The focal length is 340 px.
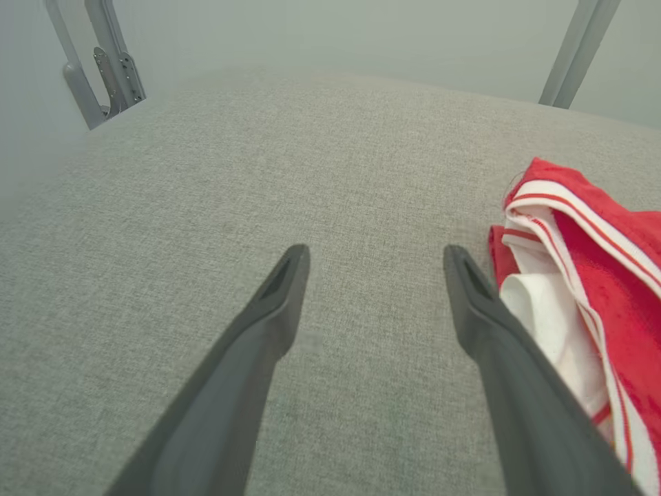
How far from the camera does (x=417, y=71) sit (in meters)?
0.665

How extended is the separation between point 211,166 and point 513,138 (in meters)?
0.260

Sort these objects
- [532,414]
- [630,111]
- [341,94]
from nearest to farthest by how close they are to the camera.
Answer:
[532,414]
[341,94]
[630,111]

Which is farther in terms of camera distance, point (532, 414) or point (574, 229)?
point (574, 229)

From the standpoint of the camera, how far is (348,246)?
19.9 centimetres

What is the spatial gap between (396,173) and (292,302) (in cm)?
18.3

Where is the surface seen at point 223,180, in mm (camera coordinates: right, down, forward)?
(-75, -49, 244)

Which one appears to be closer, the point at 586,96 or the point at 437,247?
the point at 437,247

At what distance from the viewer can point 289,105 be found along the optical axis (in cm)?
33.3

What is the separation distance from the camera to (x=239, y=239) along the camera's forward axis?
20.5cm

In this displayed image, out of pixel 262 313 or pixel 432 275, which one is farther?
pixel 432 275

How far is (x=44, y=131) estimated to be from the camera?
0.724 meters

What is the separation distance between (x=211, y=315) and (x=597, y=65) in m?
0.803

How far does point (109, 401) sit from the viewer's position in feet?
0.491

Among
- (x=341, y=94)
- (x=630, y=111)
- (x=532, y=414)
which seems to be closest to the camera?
(x=532, y=414)

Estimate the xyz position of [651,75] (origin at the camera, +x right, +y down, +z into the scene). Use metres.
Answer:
(0.623, -0.336, 0.551)

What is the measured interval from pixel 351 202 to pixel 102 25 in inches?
34.41

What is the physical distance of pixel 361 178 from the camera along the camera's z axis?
0.242m

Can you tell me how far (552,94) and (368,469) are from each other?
0.776m

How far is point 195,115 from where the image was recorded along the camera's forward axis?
321 mm

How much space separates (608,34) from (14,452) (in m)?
0.891

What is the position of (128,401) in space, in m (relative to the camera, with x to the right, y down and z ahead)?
(-0.085, 0.065, 0.150)

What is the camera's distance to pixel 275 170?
25.0 centimetres
